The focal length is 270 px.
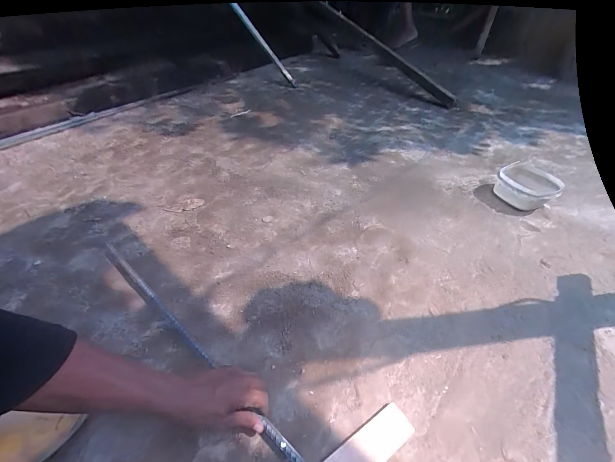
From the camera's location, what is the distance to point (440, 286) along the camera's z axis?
65.0cm

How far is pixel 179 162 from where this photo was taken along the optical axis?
97.9cm

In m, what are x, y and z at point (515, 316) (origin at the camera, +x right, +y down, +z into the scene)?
(0.457, 0.187, 0.600)

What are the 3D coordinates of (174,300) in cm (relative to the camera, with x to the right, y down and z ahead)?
(-28.8, 15.0, 59.0)

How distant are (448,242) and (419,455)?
500mm

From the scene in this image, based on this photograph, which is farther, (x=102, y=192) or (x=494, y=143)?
(x=494, y=143)

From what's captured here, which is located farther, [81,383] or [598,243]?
[598,243]

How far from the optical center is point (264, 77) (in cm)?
148.3

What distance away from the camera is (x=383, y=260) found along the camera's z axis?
27.56 inches

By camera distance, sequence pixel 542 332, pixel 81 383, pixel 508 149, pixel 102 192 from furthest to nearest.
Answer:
pixel 508 149, pixel 102 192, pixel 542 332, pixel 81 383

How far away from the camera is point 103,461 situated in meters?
0.397

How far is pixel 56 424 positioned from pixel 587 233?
126.8 cm

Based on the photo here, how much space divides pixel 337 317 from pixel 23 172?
111.9 cm

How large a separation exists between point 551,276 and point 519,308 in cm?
16.0

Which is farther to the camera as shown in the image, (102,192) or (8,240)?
(102,192)

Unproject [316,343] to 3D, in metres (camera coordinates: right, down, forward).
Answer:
(0.017, 0.222, 0.541)

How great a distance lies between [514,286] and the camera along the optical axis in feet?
2.140

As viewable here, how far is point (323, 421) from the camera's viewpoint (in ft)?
1.464

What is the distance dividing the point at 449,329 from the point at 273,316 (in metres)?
0.371

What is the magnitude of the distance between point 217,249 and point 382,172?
24.45 inches

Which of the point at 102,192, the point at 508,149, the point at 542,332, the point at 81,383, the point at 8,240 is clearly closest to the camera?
the point at 81,383

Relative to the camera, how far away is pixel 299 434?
0.431 m

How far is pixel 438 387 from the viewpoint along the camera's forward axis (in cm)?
49.5
